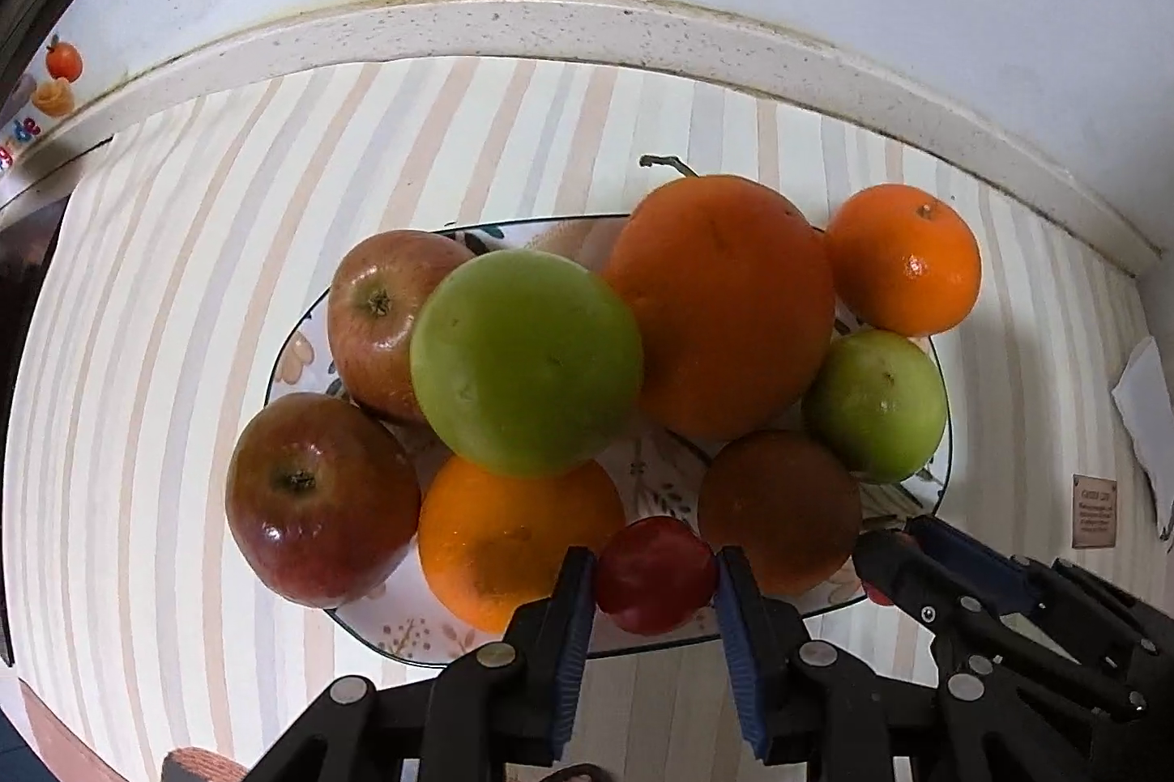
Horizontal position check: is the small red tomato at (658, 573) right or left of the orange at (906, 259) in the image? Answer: left
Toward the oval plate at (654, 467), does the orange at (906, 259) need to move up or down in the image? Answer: down
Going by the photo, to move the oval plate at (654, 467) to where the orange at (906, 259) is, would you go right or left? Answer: right
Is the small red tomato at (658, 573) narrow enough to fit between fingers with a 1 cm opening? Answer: no
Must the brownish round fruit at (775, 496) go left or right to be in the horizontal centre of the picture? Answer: left
